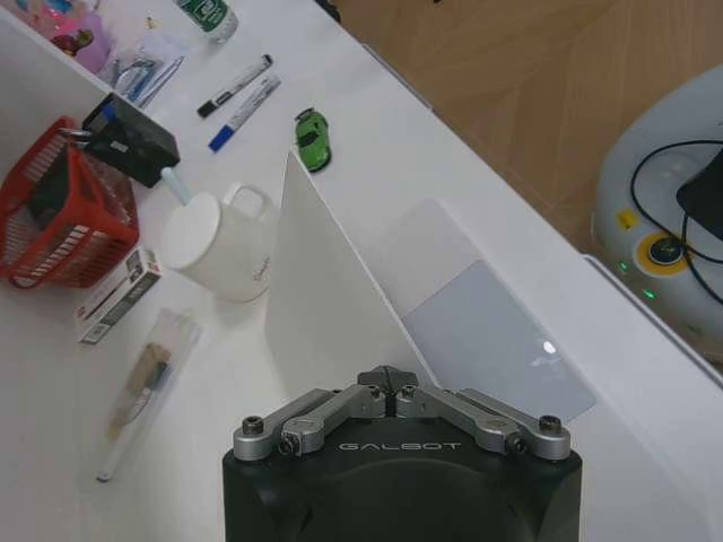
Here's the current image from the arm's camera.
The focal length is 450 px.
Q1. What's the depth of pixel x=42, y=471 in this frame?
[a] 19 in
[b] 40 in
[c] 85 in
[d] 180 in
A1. [a] 19 in

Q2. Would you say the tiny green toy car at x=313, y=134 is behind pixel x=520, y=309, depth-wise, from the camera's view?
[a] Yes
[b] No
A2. [a] Yes

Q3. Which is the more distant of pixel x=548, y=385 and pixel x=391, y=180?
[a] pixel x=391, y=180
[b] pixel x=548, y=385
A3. [a] pixel x=391, y=180

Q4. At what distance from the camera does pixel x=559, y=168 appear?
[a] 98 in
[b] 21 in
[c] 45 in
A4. [c] 45 in

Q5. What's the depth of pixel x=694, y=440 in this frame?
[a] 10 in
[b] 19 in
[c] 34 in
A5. [a] 10 in

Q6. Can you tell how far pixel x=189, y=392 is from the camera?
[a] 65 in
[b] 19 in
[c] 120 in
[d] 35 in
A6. [b] 19 in

